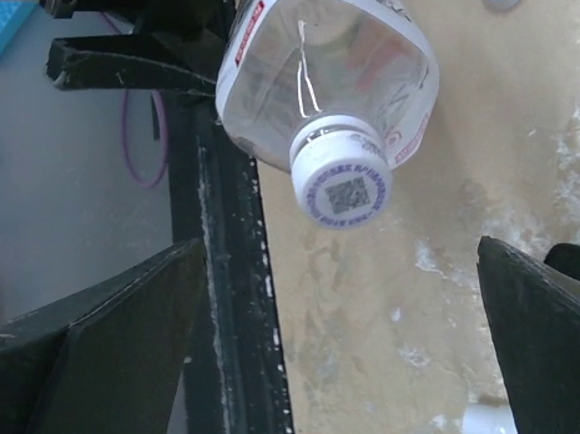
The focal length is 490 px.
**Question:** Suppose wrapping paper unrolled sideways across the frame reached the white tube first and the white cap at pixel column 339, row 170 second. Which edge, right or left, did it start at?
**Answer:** Right.

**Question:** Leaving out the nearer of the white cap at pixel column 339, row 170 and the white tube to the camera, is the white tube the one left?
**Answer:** Yes.

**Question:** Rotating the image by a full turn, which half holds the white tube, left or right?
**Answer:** Right.

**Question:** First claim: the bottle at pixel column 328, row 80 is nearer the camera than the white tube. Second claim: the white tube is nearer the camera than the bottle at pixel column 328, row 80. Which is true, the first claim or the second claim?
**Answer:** The first claim.

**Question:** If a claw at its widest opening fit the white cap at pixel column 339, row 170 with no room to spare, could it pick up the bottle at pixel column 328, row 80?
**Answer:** No.

